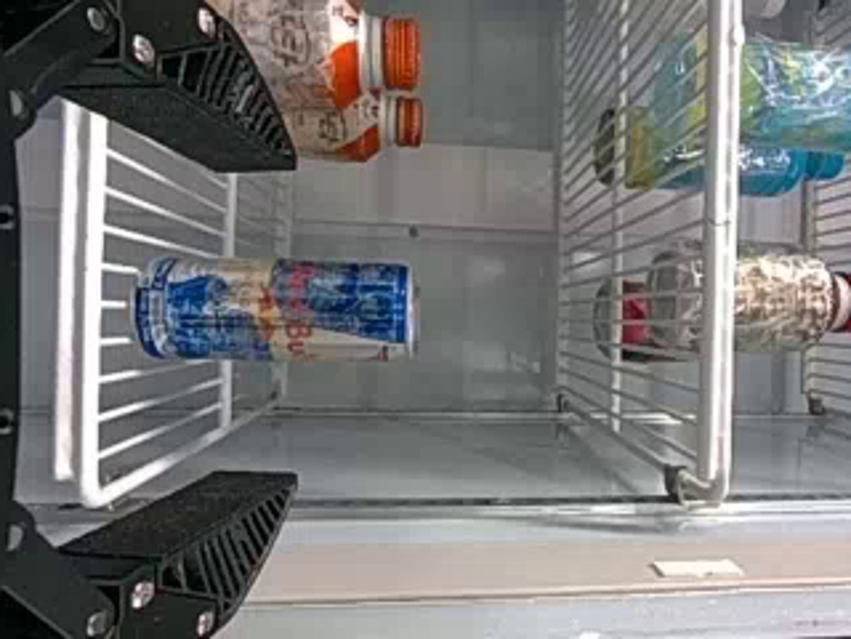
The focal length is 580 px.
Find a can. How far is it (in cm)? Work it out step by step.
Position in the image: (275, 310)
Endpoints: (131, 307), (413, 313)
Span in the image = √((413 − 131)² + (313 − 307)²) = 282 px
Physical span ≈ 13.5 cm
Distance from the camera = focal length × physical span / span in the image = 580 × 13.5 / 282 = 27.8 cm
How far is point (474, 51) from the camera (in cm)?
60.7
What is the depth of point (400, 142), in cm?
44.4
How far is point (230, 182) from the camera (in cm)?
40.1
